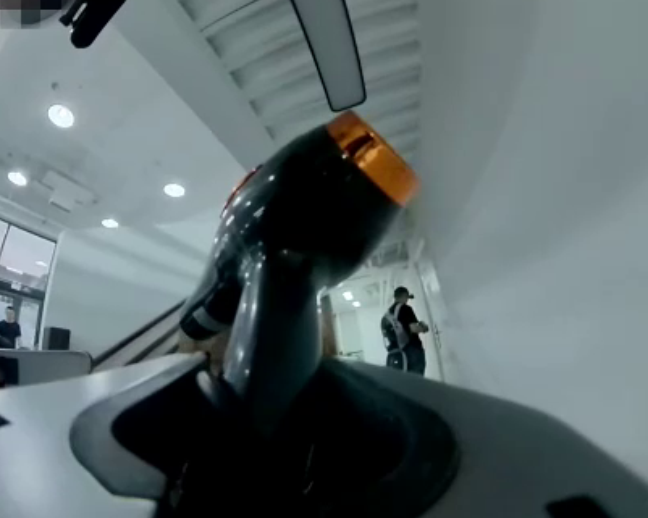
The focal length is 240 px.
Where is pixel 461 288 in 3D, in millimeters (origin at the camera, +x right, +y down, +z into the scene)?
(1140, 251, 1994)

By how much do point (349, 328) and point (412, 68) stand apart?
3.945 metres

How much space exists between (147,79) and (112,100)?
75.3 cm

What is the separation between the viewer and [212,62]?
2.832ft

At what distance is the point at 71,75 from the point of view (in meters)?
1.704

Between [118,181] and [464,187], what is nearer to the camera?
[464,187]

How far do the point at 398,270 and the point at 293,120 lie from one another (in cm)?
315.0

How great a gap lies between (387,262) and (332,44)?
11.573 feet

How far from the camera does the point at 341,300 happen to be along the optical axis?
436.5 cm

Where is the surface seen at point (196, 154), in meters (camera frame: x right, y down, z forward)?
(-2.296, -1.941, 3.801)

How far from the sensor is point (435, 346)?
3.519 m

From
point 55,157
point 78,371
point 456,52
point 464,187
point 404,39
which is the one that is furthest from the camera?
point 55,157

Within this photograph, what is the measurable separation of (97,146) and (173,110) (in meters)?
1.756

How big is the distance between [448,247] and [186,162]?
4480 mm

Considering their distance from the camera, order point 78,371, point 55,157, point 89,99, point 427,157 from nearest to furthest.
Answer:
point 78,371 → point 427,157 → point 89,99 → point 55,157

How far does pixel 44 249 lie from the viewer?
136.42 inches

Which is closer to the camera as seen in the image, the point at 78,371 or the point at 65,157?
the point at 78,371

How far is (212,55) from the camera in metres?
0.865

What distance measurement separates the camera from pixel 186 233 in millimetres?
2220

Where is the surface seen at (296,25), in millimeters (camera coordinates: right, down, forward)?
(-70, -1142, 889)

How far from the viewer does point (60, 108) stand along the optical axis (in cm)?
197.9

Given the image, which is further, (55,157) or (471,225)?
(55,157)

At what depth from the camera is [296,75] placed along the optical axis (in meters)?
1.162
